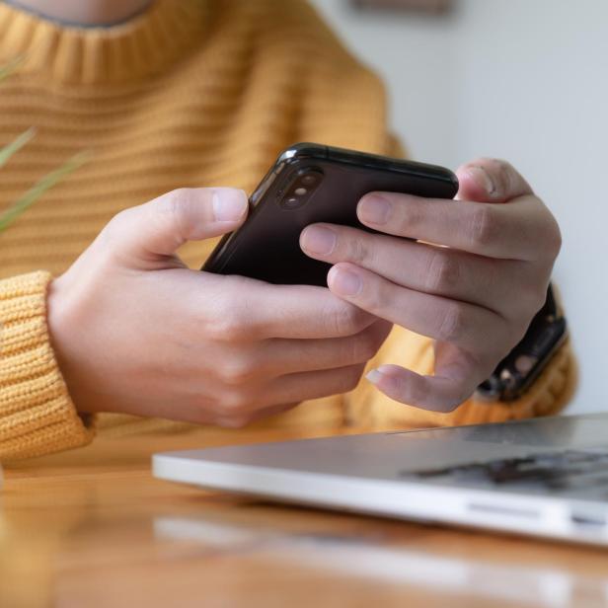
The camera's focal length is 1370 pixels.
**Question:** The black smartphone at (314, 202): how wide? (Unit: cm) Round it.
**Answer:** Edge to edge, the black smartphone at (314, 202) spans 6 centimeters.

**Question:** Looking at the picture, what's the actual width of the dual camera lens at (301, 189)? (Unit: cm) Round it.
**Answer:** From the image, the width of the dual camera lens at (301, 189) is estimated at 1 centimeter.

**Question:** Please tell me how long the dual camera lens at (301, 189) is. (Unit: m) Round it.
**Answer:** Tip to tip, the dual camera lens at (301, 189) measures about 0.02 meters.

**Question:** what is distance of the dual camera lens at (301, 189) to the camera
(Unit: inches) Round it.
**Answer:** The dual camera lens at (301, 189) appears at a camera distance of 24 inches.

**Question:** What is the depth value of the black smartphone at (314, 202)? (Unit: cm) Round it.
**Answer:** The range from the camera to the black smartphone at (314, 202) is 63 centimeters.

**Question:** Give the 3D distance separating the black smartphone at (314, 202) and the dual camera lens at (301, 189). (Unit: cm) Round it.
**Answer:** The vector from the black smartphone at (314, 202) to the dual camera lens at (301, 189) has a length of 2 centimeters.

